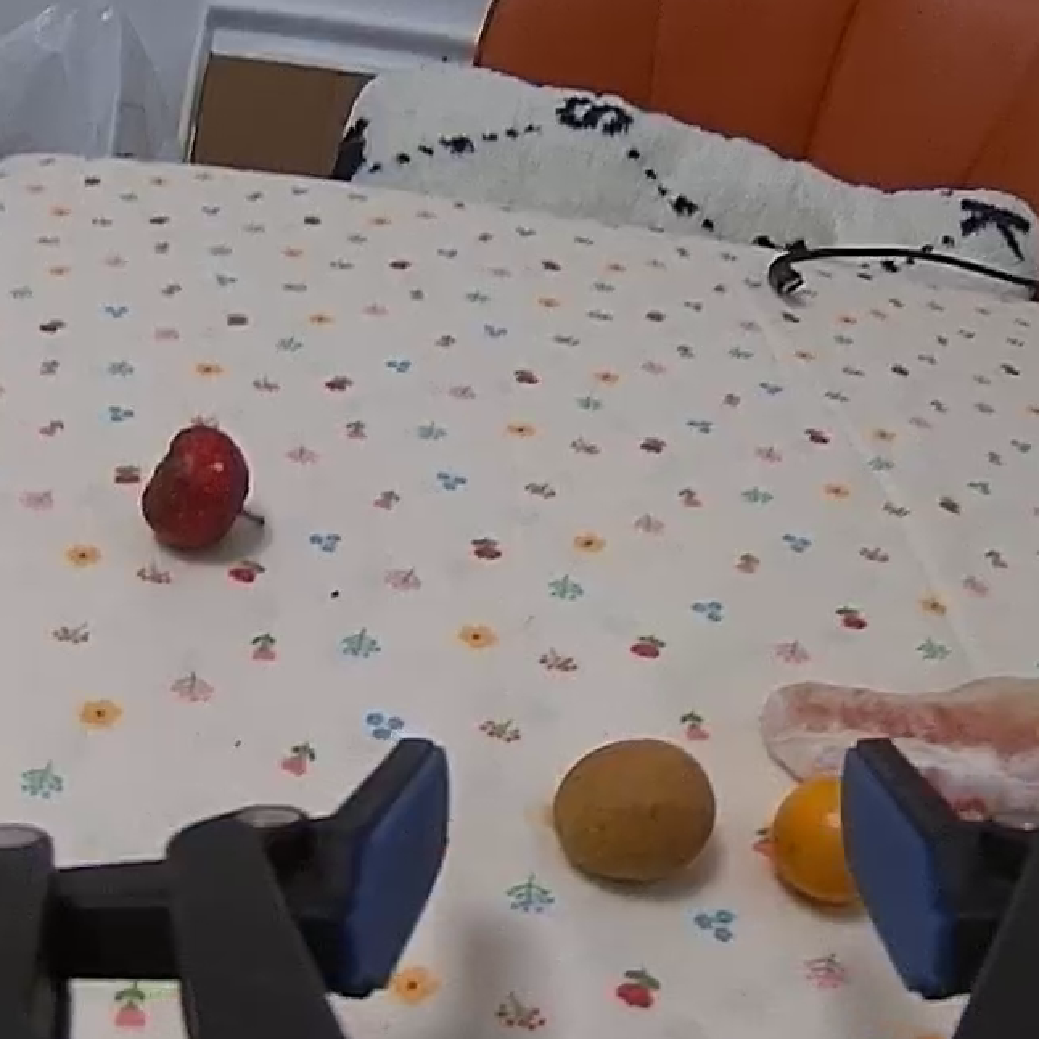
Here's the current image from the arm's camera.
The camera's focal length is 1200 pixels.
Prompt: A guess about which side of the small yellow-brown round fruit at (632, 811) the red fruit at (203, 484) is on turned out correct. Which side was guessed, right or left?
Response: left

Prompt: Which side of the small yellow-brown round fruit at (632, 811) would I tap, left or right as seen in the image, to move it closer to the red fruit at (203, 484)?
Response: right

